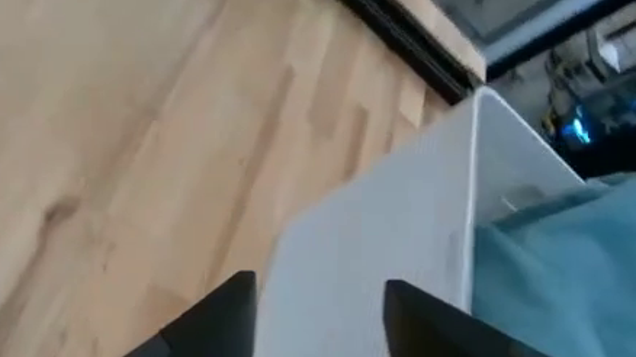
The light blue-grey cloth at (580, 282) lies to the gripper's right.
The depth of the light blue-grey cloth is thirty-one centimetres.
